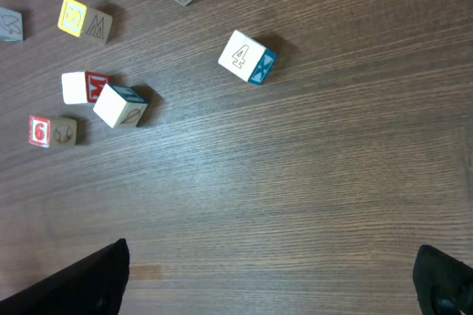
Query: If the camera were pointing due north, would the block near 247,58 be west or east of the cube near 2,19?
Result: East.
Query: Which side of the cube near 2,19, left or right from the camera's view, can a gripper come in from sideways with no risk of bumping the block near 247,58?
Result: Left.
